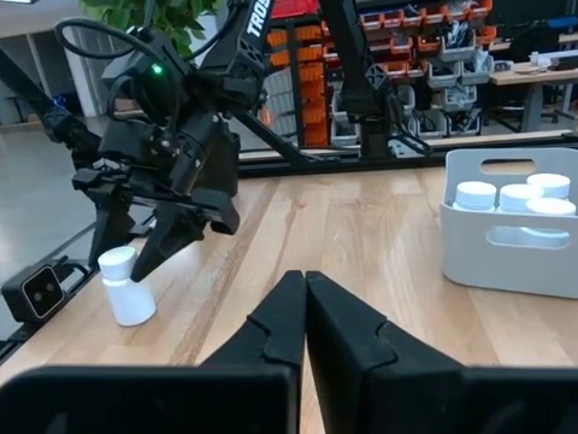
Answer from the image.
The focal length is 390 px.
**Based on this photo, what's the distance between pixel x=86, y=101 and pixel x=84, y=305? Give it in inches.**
About 200.5 in

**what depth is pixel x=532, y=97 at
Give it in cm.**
About 238.8 cm

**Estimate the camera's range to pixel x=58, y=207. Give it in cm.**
About 335.8 cm

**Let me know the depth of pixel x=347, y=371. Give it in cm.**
About 6.7 cm

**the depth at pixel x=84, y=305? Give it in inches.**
About 16.2 in

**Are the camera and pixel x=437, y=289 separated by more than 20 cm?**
Yes

